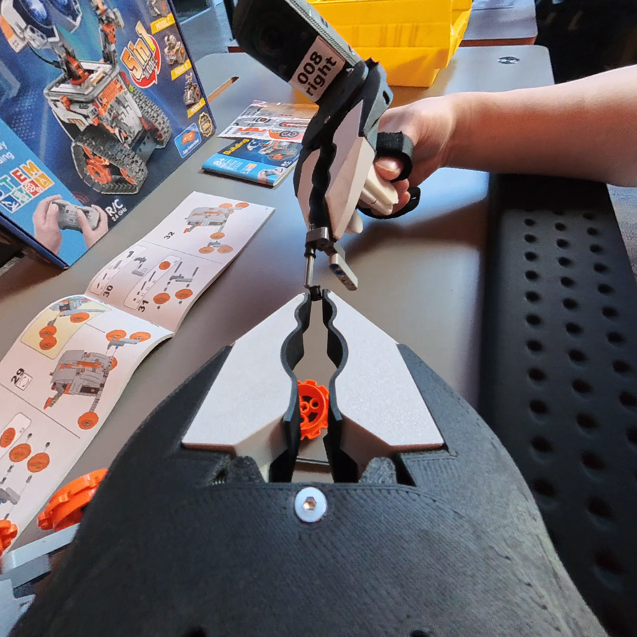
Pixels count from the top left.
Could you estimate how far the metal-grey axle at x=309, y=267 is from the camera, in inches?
Roughly 6.2 inches.
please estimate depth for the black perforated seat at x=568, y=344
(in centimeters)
Roughly 17.7 centimeters.
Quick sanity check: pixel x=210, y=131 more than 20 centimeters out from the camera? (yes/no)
Yes.
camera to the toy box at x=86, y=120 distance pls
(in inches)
Roughly 10.9 inches.
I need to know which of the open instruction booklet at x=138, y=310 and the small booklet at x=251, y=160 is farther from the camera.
The small booklet.
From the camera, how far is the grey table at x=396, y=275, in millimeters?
Roughly 250 millimeters.
